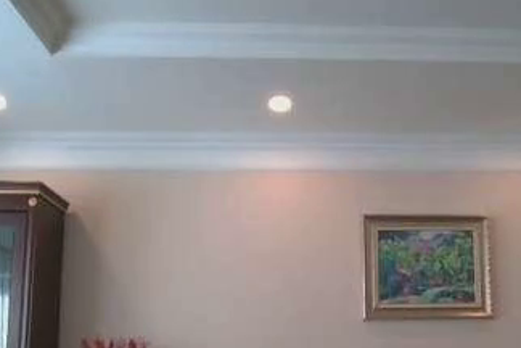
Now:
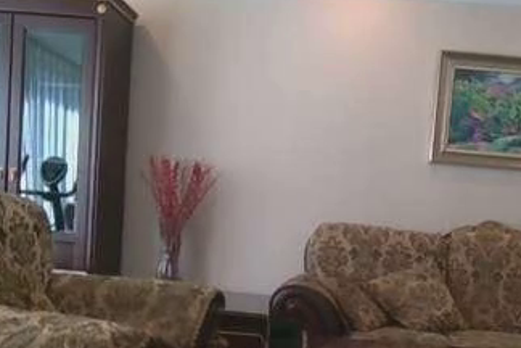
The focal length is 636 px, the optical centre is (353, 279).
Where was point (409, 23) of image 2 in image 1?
[330, 193]
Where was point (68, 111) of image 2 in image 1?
out of view
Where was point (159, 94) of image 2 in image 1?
[92, 276]
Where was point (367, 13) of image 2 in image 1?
[291, 187]
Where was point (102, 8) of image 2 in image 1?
[33, 201]
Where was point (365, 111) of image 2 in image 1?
[297, 277]
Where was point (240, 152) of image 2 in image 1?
[175, 326]
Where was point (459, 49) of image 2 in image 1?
[379, 212]
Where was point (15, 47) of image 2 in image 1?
out of view
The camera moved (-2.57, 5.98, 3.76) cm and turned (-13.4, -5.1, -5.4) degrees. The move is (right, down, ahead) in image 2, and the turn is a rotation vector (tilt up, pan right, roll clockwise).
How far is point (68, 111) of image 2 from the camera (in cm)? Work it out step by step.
Match in image 1: out of view, so can't triangulate
Estimated depth ≈ 342.9 cm
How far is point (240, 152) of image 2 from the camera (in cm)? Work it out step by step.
Match in image 1: (175, 326)
Lens distortion: small
Without the rotation = (175, 326) rotated by (13.4, 5.1, 5.4) degrees = (236, 163)
Disparity in y = 163 - 152 = 11 px
Pixels from centre = 163 - 279 = -116 px
Depth = (focal length × move down - pixels from centre × move ahead) / disparity = (636 × 5.98 - (-116) × 3.76) / 11 = (3803.28 - (-436.16)) / 11 = 4239.44 / 11 = 385.4 cm
